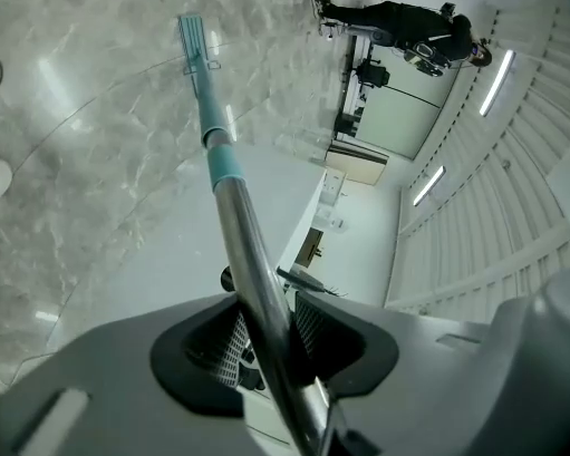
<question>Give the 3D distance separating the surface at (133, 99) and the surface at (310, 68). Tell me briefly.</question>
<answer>Straight line: 6.0 feet.</answer>
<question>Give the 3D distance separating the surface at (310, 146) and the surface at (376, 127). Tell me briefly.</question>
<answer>Straight line: 10.1 feet.</answer>
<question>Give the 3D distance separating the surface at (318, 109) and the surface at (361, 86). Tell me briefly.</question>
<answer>Straight line: 8.7 feet.</answer>
